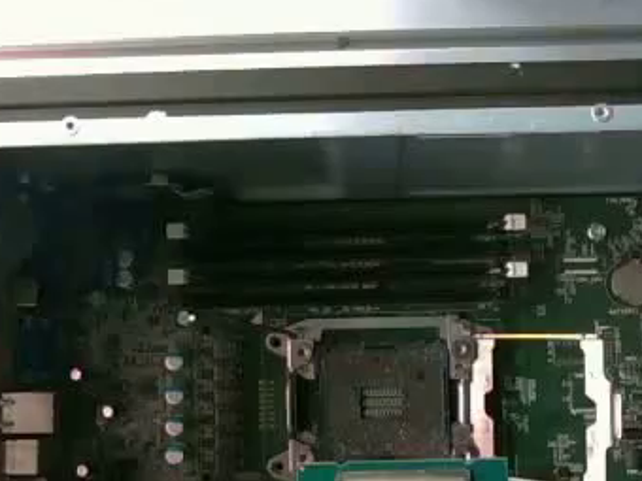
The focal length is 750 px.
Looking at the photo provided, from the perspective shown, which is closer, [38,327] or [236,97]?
[236,97]

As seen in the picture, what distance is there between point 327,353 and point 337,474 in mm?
174

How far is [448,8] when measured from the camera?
37.4cm

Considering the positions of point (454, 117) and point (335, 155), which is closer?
point (454, 117)

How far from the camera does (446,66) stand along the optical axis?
0.636ft

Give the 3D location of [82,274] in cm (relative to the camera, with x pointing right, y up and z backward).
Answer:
(-10.9, -1.6, -34.9)

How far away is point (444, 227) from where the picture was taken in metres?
0.337

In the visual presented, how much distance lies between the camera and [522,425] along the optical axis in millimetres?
326

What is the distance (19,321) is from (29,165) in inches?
3.70

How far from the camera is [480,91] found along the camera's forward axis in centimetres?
19.3

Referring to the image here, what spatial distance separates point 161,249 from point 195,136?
15.7 cm

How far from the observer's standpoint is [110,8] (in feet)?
1.276

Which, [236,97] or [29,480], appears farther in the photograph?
[29,480]

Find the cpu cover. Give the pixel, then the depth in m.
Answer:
[563,410], 0.326 m

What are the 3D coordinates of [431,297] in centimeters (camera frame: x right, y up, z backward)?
(5.0, -2.5, -33.3)

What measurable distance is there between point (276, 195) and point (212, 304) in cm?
5.8

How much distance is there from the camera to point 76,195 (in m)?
0.317

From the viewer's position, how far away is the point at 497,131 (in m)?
0.193
